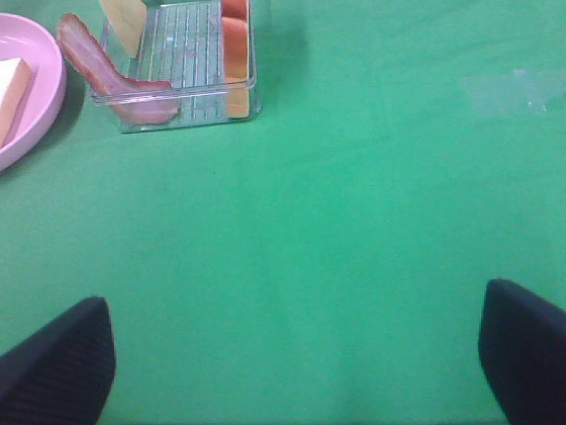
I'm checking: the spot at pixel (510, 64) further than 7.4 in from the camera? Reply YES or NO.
YES.

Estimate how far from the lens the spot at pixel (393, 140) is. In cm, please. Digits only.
40.5

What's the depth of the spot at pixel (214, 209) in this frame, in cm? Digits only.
38.5

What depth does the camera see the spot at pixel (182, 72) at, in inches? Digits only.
18.3

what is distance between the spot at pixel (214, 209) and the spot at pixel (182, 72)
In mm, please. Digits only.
157

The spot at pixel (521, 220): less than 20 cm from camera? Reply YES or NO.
NO.

